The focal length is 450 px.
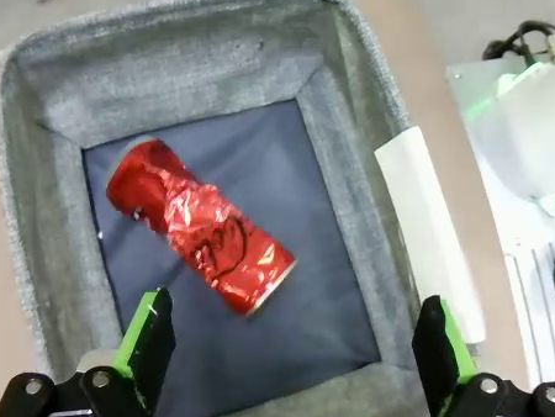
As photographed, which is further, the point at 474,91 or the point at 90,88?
the point at 474,91

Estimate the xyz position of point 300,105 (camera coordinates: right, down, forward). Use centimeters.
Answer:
(1.7, -7.7, 33.0)

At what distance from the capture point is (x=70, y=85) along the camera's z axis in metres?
0.272

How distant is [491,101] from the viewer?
0.484m

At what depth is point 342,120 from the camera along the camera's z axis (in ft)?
1.049

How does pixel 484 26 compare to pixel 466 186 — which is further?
pixel 484 26

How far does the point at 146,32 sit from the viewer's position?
0.254 meters

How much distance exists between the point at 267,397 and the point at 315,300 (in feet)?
0.246

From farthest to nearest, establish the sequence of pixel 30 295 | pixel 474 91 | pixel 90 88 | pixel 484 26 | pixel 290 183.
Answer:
pixel 484 26
pixel 474 91
pixel 290 183
pixel 90 88
pixel 30 295

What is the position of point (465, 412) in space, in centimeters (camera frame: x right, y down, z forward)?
(4.2, 4.5, 8.7)

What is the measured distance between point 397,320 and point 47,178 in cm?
25.4

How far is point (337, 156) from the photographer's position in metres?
0.321

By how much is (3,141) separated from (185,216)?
0.112 metres

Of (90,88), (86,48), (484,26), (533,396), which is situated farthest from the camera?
(484,26)

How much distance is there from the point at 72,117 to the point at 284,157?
155 mm

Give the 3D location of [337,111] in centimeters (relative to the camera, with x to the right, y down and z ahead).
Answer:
(4.4, -7.1, 32.2)

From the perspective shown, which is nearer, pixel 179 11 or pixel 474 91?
pixel 179 11

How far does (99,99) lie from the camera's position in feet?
0.943

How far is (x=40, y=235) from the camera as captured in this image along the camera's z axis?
0.746 ft

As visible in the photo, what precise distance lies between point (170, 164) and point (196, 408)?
0.534 feet

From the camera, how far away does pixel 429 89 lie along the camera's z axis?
35.4 cm

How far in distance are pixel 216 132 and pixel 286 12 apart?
0.330 feet

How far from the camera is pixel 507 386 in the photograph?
0.096m
